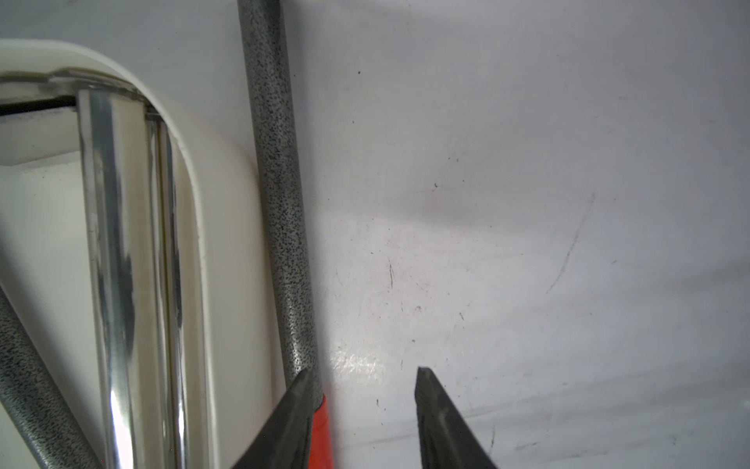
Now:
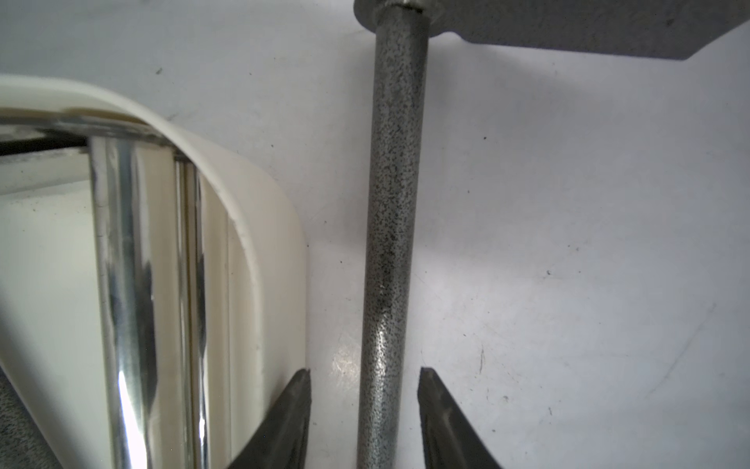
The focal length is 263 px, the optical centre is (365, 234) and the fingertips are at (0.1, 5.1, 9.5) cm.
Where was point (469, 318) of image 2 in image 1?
[373, 237]
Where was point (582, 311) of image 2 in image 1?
[472, 217]
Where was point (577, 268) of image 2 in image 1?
[461, 177]
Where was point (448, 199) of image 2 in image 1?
[337, 131]
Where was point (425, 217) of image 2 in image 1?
[320, 151]
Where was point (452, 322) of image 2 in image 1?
[359, 242]
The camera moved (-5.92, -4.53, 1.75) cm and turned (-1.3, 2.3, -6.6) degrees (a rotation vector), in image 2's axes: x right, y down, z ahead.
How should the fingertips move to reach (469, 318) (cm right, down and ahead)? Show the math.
In image 1: (373, 237)
Lens distortion: small
With the camera's turn undone = (373, 237) rotated by (1.3, -2.3, 6.6) degrees = (362, 231)
Disparity in x = 362 - 469 = -107 px
Pixels from centre = 362 - 365 = -3 px
Depth = (focal length · move right - pixels from centre · move ahead) / disparity = (263 · (-5.92) - (-3) · 1.75) / (-107) = (-1556.96 - (-5.25)) / (-107) = -1551.71 / (-107) = 14.5 cm
Right of the camera ≈ 5.7 cm
Down from the camera ≈ 4.3 cm
From the fingertips = (right, down, depth) - fingertips = (5.7, 4.3, 14.5) - (0.1, 5.1, 9.5) = (5.6, -0.8, 5.0) cm
Is that point where the fingertips would close? no
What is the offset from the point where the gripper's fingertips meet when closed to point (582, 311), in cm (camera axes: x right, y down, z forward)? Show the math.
In image 1: (472, 217)
Lens distortion: small
With the camera's turn undone = (472, 217) rotated by (1.3, -2.3, 6.6) degrees = (462, 223)
Disparity in x = 462 - 582 = -120 px
Pixels from centre = 462 - 365 = 97 px
Depth = (focal length · move right - pixels from centre · move ahead) / disparity = (263 · (-5.92) - 97 · 1.75) / (-120) = (-1556.96 - 169.75) / (-120) = -1726.71 / (-120) = 14.4 cm
Right of the camera ≈ 11.9 cm
Down from the camera ≈ 3.9 cm
From the fingertips = (right, down, depth) - fingertips = (11.9, 3.9, 14.4) - (0.1, 5.1, 9.5) = (11.8, -1.2, 4.9) cm
Is that point where the fingertips would close? no
